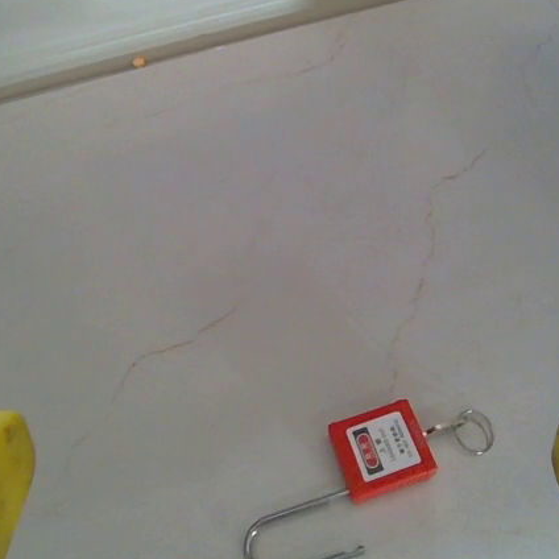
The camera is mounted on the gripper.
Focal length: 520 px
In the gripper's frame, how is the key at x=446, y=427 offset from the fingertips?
It's 0.086 metres to the right, 0.140 metres down and 0.142 metres forward in the gripper's frame.
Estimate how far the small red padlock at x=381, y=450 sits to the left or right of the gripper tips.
Around 0.047 metres to the right.
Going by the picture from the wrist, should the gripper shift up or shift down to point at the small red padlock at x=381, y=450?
Go down.
